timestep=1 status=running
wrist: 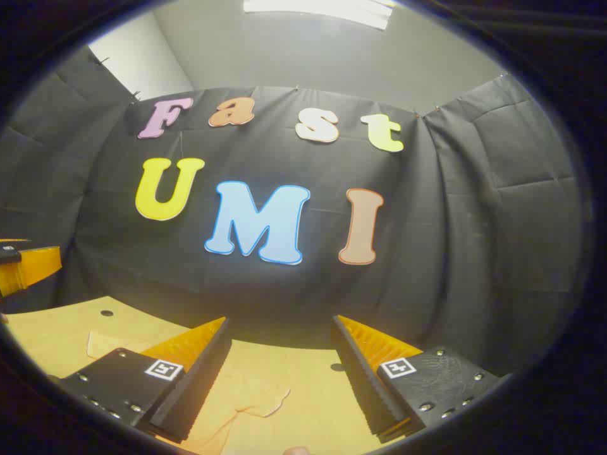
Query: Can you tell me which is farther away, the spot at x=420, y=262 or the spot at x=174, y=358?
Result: spot at x=420, y=262
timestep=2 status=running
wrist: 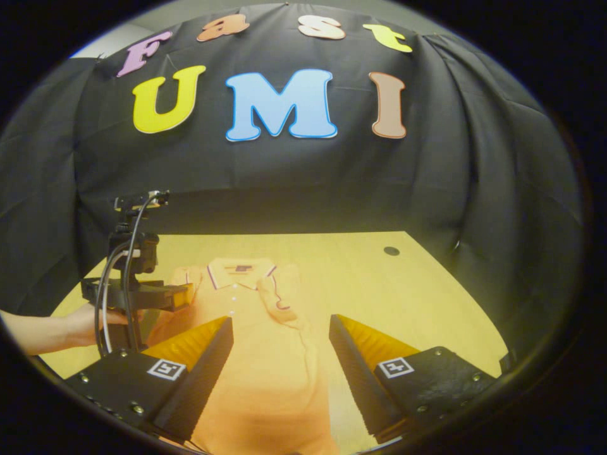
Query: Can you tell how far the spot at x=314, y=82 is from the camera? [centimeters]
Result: 50.6
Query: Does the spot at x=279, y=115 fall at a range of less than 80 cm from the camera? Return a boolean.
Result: true
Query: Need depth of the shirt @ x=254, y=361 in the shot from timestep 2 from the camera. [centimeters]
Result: 25.2
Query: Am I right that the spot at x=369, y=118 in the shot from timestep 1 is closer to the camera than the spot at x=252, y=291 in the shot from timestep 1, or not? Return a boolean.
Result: false
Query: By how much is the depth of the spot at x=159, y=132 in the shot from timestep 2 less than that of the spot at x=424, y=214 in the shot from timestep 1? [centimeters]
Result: 20.9
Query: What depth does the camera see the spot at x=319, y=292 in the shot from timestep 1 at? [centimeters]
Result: 66.1
